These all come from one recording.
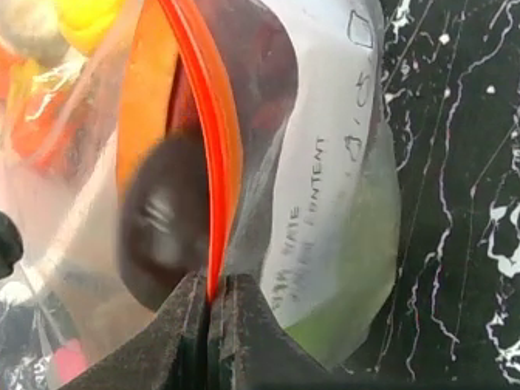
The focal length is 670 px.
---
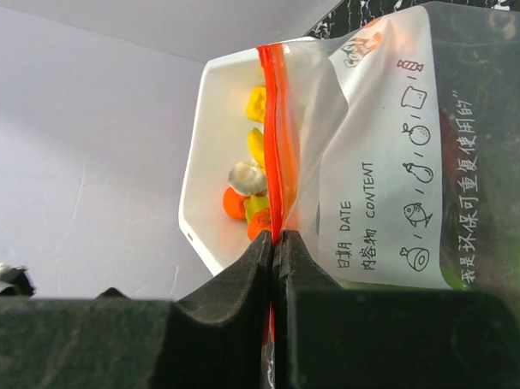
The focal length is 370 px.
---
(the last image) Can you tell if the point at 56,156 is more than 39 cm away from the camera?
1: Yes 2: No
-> 1: Yes
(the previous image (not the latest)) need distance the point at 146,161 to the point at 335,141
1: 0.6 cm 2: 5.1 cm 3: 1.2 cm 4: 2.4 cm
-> 2: 5.1 cm
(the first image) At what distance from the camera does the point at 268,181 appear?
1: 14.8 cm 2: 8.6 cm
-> 1: 14.8 cm
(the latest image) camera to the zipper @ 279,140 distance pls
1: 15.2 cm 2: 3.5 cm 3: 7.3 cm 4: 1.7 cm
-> 1: 15.2 cm
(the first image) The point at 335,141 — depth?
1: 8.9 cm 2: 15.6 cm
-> 2: 15.6 cm
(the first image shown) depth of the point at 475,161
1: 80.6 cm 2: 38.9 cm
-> 2: 38.9 cm
